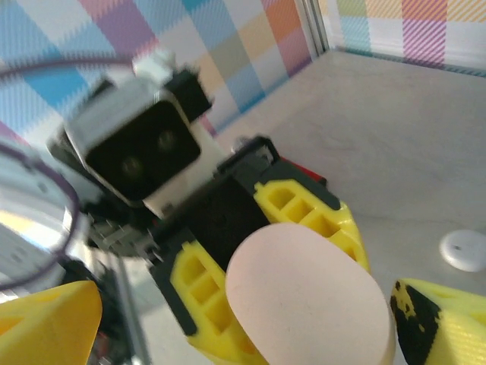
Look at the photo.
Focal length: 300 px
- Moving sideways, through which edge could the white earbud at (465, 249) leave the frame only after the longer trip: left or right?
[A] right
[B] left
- B
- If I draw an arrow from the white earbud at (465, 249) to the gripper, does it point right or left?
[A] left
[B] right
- A
